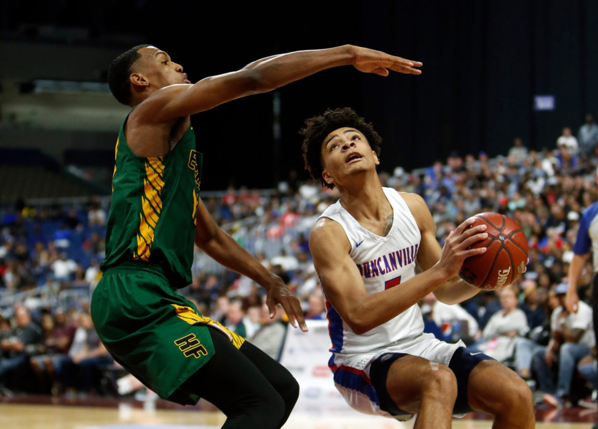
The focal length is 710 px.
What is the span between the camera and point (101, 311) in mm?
2775

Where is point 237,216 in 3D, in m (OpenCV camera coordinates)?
(-1.62, 0.06, 18.69)

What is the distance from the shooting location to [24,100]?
28.6 metres

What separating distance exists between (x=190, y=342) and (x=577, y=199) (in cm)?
1033

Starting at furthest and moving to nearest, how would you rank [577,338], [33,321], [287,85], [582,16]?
[287,85] > [582,16] > [33,321] > [577,338]

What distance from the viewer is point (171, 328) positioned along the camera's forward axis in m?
2.71

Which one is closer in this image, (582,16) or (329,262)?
(329,262)

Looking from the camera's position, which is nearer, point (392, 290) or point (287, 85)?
point (392, 290)

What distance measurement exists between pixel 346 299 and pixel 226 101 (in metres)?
0.98

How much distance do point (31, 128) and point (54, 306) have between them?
52.9ft

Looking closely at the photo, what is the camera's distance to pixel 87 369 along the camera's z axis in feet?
33.6

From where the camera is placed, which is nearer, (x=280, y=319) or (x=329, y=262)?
(x=329, y=262)

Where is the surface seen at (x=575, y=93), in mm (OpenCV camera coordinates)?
(7495, -3282, 19109)

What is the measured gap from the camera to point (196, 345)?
267 centimetres

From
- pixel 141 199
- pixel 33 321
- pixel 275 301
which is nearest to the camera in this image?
pixel 141 199

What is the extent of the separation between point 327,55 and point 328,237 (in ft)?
2.87

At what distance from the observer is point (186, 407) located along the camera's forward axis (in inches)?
326

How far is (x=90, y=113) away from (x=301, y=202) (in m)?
15.4

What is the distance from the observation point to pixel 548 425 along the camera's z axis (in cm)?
584

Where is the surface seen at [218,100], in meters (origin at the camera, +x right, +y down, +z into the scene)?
(-0.30, -0.43, 2.67)

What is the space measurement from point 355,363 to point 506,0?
19.4 meters

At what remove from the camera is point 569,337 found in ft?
23.4

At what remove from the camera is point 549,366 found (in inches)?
287
